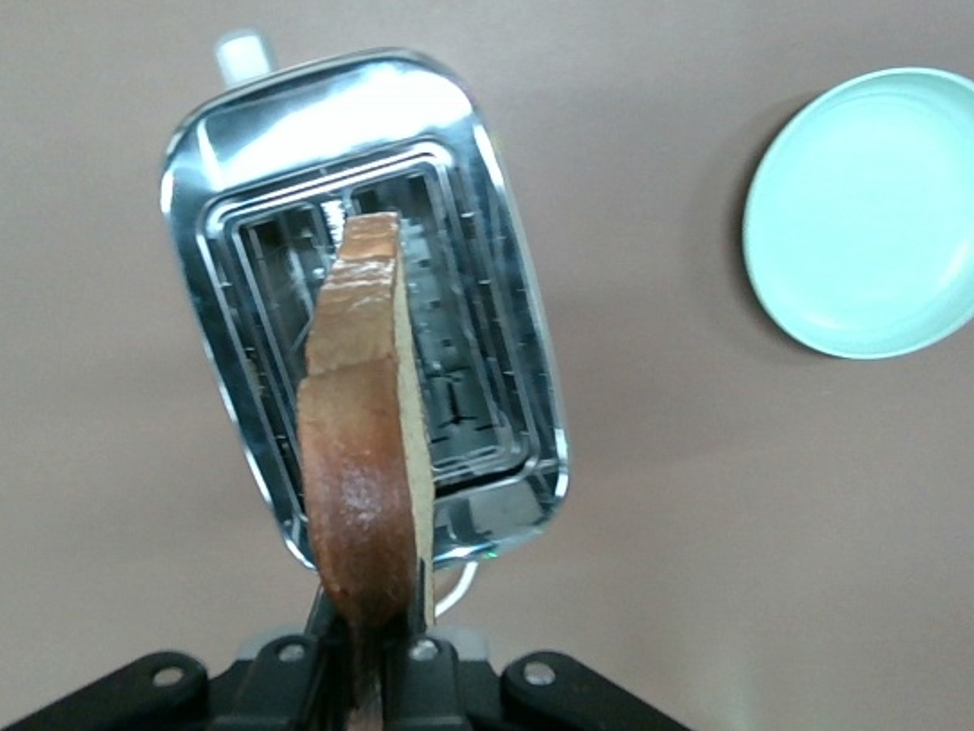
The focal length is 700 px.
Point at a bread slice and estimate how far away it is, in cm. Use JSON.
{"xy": [369, 487], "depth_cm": 11.5}
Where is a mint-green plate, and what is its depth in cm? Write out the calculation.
Location: (865, 218)
Endpoints: (865, 76), (865, 358)
Size in the image = 358 − 76 = 282 px
Actual size ≈ 19.6 cm
Distance from the camera = focal length × actual size ÷ size in the image = 700 × 19.6 ÷ 282 = 48.7 cm
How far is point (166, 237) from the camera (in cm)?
48.6
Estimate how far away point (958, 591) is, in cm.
57.1
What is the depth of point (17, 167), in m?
0.473
